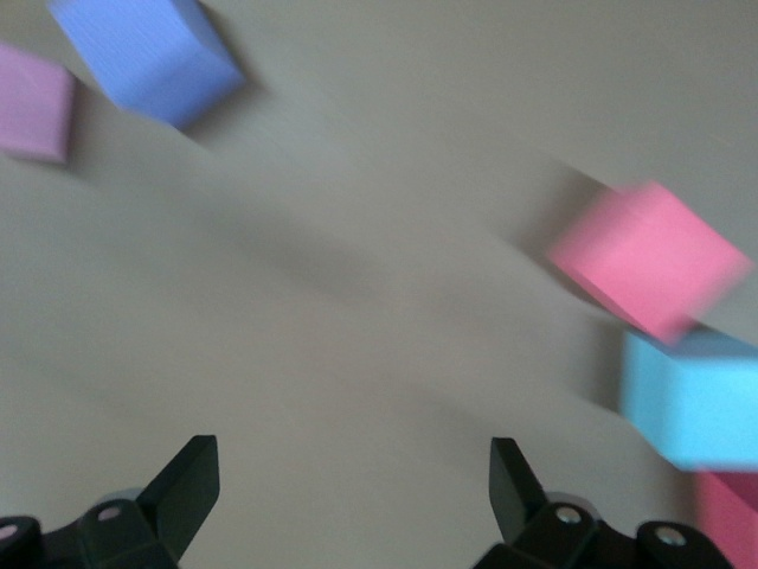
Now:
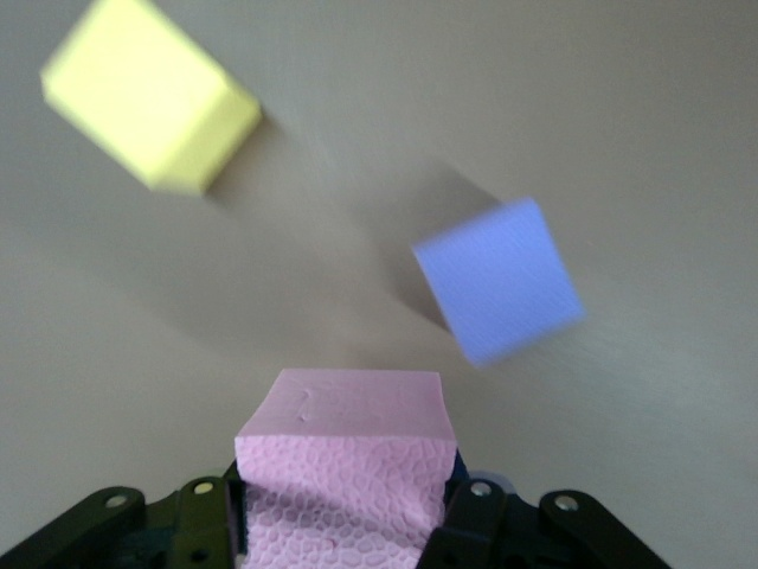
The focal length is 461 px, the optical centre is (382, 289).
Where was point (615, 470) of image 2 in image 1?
[337, 232]
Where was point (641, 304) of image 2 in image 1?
[324, 62]
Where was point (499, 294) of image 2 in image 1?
[112, 26]
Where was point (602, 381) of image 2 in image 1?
[305, 144]
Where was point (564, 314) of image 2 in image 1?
[169, 35]
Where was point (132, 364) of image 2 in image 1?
out of view
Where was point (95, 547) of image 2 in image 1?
on the gripper
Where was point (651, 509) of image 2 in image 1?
[381, 268]
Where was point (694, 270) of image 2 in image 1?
[366, 21]
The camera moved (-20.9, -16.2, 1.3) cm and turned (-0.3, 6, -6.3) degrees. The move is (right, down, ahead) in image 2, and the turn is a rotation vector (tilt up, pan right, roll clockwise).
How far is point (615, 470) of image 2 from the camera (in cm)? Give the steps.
In image 1: (337, 232)
Lens distortion: small
Corrected for the turn = (337, 232) rotated by (0.3, -6, 6.3) degrees = (294, 221)
Shift in x = 294 - 615 = -321 px
Pixels from centre = 294 - 382 = -88 px
Depth = (focal length × move right - pixels from centre × move ahead) / shift = (461 × (-20.9) - (-88) × 1.3) / (-321) = (-9634.9 - (-114.4)) / (-321) = -9520.5 / (-321) = 29.7 cm
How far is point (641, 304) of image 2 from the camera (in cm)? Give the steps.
In image 1: (324, 62)
Lens distortion: small
Corrected for the turn = (324, 62) rotated by (0.3, -6, 6.3) degrees = (300, 48)
Shift in x = 300 - 641 = -341 px
Pixels from centre = 300 - 382 = -82 px
Depth = (focal length × move right - pixels from centre × move ahead) / shift = (461 × (-20.9) - (-82) × 1.3) / (-341) = (-9634.9 - (-106.6)) / (-341) = -9528.3 / (-341) = 27.9 cm
